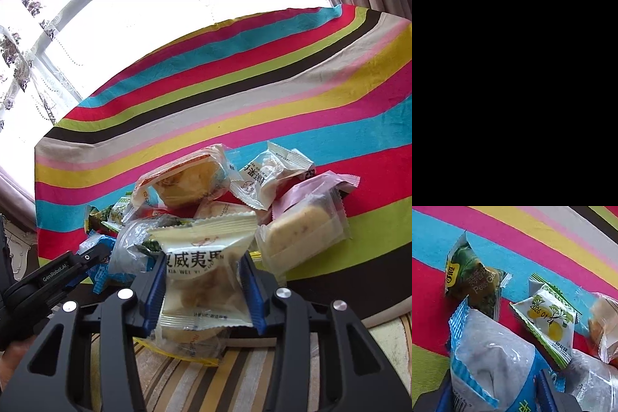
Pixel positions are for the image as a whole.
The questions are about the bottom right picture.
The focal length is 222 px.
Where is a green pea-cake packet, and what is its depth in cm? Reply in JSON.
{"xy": [472, 279], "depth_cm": 14.5}
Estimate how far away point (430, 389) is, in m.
0.127
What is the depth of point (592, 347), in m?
0.177
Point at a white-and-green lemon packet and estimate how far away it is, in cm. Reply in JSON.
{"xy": [548, 318], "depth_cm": 15.2}
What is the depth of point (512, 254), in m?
0.218
